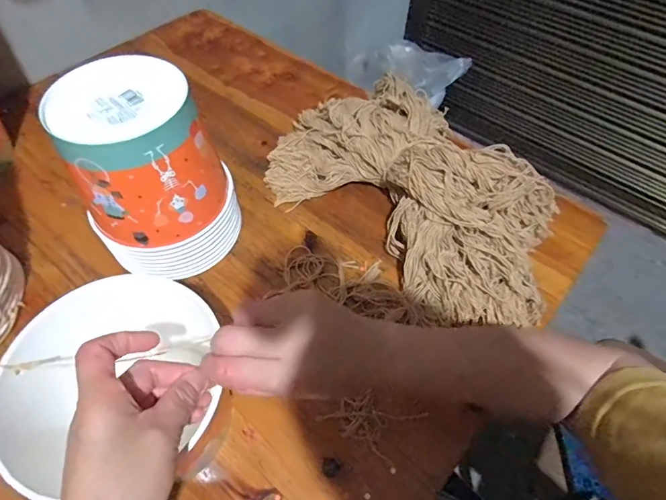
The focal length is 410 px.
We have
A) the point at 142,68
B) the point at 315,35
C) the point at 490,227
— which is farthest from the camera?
the point at 315,35

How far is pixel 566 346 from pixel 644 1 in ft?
3.75

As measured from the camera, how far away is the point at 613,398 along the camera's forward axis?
0.31 m

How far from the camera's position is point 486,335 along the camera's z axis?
0.34m

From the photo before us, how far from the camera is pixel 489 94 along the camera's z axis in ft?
5.04

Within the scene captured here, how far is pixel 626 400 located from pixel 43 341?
17.47 inches

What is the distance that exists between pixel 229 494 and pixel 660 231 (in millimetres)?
1622

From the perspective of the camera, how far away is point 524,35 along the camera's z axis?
1319mm

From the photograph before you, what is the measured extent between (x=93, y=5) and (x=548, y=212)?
79.7 cm

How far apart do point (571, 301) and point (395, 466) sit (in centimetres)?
109.9

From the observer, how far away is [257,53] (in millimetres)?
756

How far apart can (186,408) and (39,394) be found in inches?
5.32

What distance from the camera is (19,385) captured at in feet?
0.97

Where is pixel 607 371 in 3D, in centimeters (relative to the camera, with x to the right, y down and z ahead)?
(21.4, 9.5, 32.7)

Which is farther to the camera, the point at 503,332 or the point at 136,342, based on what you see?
the point at 503,332

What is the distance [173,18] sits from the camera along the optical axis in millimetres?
815

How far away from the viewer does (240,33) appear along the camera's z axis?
0.80 m

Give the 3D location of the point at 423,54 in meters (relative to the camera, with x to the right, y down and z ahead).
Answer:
(0.271, -0.587, 1.241)

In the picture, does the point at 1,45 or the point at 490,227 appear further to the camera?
the point at 1,45

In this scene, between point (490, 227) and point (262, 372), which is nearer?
point (262, 372)

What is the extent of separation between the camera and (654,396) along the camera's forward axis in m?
0.29

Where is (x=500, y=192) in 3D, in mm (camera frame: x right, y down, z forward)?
(185, -64, 459)

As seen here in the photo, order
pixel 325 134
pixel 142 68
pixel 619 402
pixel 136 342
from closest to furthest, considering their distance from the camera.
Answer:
pixel 136 342, pixel 619 402, pixel 142 68, pixel 325 134
